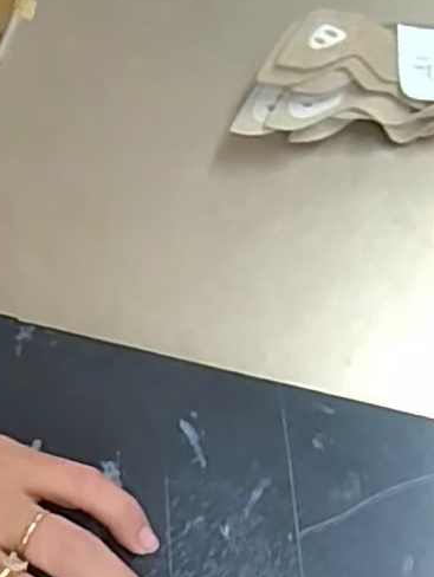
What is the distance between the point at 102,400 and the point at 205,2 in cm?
21.9

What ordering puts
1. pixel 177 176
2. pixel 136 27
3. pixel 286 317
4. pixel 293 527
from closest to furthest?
pixel 293 527, pixel 286 317, pixel 177 176, pixel 136 27

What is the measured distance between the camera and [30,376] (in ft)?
1.003

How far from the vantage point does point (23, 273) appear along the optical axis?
349 millimetres

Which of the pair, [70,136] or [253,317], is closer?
[253,317]

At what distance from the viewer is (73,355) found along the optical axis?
12.21 inches

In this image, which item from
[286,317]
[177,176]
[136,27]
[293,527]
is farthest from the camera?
[136,27]

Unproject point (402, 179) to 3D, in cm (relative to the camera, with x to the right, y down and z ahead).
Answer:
(8.6, -4.9, 37.0)

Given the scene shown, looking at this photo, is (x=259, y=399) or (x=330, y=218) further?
(x=330, y=218)

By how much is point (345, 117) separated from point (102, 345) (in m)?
0.152

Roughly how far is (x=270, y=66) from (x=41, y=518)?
208 millimetres

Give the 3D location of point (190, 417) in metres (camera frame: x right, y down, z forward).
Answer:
(-0.010, 0.050, 0.296)

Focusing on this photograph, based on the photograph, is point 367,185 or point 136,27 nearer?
point 367,185

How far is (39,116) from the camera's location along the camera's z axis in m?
0.392

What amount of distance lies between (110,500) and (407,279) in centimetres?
16.8

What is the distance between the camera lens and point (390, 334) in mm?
335

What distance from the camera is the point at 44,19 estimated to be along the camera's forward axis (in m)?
0.413

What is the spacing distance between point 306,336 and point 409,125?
11.1 cm

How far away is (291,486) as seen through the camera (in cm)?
28.5

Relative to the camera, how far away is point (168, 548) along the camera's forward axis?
10.77 inches

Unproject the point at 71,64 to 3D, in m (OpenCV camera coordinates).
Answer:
(-0.070, -0.106, 0.403)

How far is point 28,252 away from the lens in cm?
35.4

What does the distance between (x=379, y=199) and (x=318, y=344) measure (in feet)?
0.259
